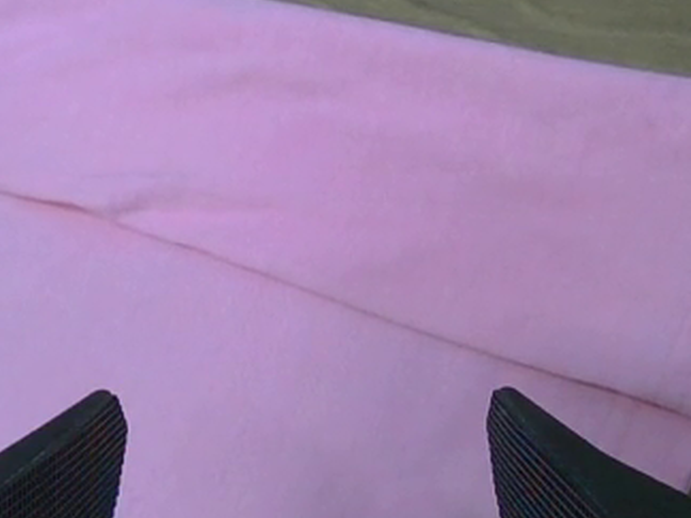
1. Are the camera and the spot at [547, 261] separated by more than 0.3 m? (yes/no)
no
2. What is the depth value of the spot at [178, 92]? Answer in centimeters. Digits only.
28.9
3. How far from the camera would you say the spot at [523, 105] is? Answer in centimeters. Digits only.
24.0
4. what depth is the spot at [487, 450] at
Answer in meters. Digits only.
0.225
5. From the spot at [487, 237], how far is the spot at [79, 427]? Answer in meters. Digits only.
0.141
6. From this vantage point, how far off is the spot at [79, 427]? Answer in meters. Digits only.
0.125
